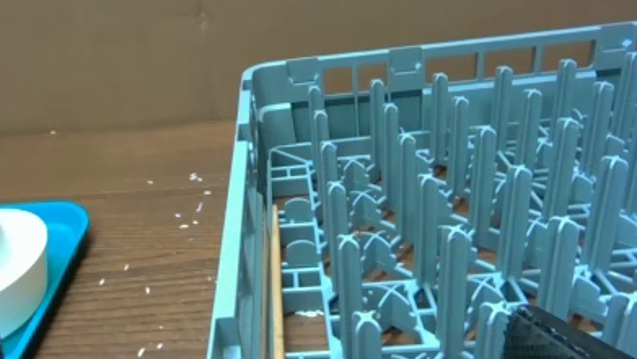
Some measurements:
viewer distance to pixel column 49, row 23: 57 cm
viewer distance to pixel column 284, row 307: 35 cm
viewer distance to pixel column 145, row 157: 56 cm
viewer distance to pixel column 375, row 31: 58 cm
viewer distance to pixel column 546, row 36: 48 cm
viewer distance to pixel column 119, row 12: 56 cm
